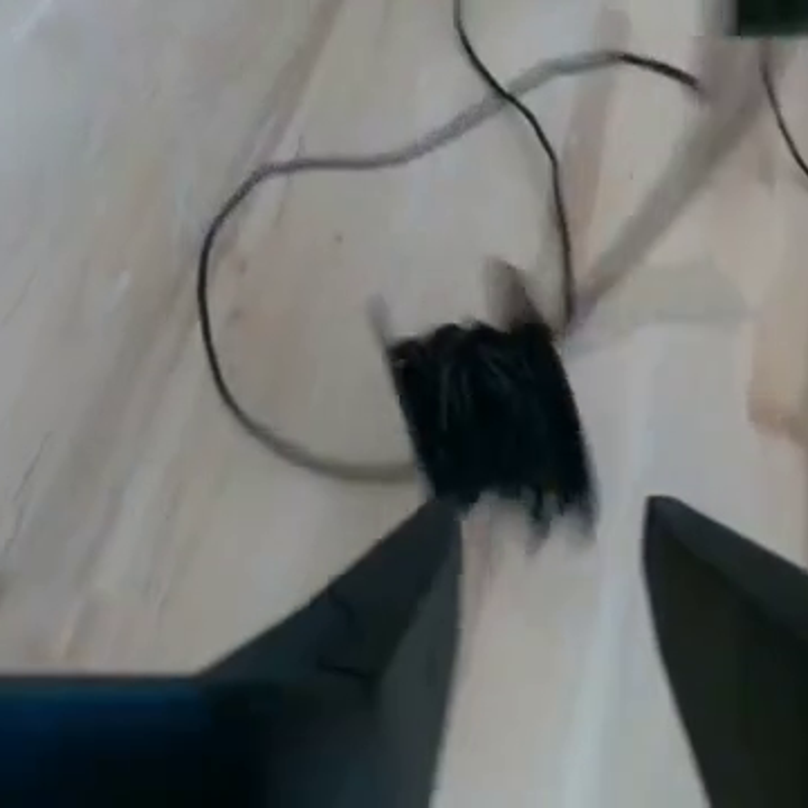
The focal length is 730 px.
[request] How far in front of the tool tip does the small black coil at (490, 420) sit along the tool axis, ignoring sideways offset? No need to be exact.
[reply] Estimated 9 cm.
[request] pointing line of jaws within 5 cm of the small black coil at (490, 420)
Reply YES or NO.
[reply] YES
